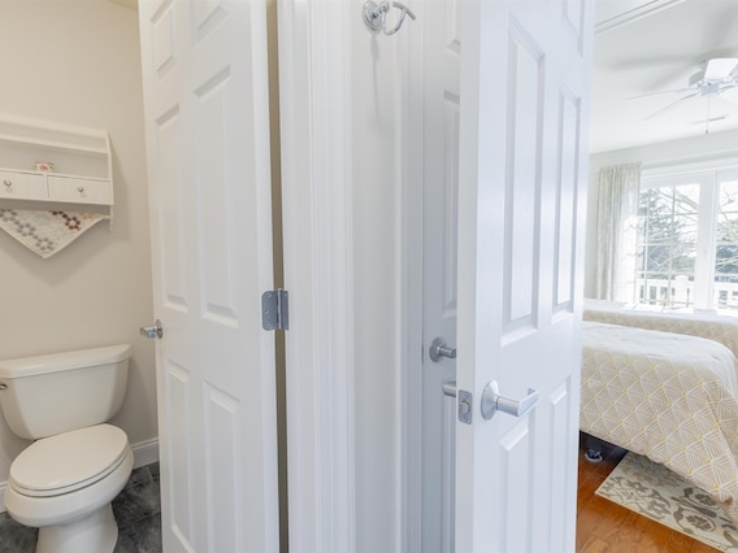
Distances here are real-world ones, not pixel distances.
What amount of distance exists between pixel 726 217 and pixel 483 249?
5121 millimetres

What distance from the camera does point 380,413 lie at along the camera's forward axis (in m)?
0.90

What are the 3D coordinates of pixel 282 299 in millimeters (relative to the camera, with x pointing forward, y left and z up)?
(865, 191, -51)

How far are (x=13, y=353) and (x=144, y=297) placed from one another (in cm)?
54

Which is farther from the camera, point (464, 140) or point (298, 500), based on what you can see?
point (298, 500)

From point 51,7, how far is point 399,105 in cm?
189

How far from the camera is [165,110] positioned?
1223 millimetres

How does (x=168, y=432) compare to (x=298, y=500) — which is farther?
(x=168, y=432)

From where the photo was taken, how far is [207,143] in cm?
102

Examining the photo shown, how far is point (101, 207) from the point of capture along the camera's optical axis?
192cm

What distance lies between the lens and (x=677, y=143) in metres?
4.24

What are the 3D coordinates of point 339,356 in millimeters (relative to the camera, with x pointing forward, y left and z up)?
(808, 60, -168)

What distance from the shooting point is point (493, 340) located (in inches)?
24.7

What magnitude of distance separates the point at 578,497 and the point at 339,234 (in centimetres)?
188

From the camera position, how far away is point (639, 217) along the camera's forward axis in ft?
15.2

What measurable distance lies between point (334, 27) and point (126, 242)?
5.66 ft

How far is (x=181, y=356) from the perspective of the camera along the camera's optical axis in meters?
1.23

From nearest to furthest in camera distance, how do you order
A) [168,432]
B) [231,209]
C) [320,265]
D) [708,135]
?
[320,265]
[231,209]
[168,432]
[708,135]

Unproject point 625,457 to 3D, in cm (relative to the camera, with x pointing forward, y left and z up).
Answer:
(212, -147, -104)

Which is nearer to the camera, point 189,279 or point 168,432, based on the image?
point 189,279

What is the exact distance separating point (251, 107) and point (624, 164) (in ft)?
17.1

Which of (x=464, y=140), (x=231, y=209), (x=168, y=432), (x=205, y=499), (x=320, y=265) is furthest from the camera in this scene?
(x=168, y=432)

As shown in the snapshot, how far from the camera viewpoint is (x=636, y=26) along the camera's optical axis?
2.20 meters
